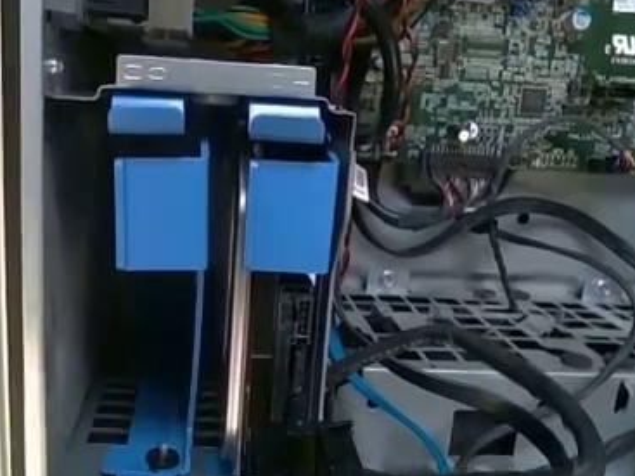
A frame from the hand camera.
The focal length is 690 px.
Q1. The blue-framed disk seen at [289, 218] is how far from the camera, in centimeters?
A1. I'd say 15.8cm.

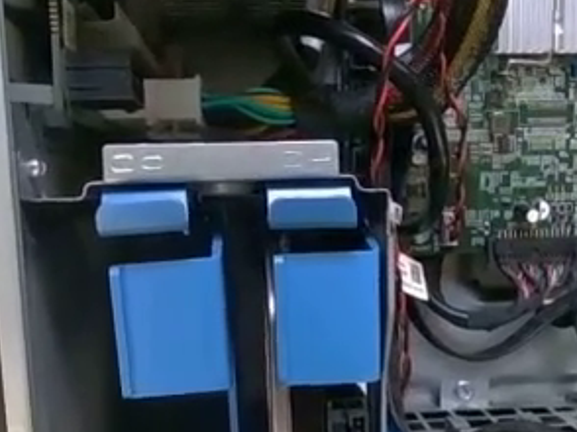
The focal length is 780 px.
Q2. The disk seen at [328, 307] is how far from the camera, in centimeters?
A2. I'd say 14.8cm.

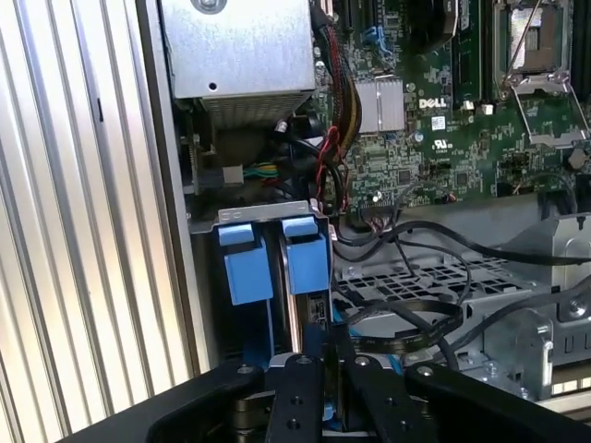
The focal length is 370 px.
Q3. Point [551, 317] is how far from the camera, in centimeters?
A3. I'd say 29.0cm.

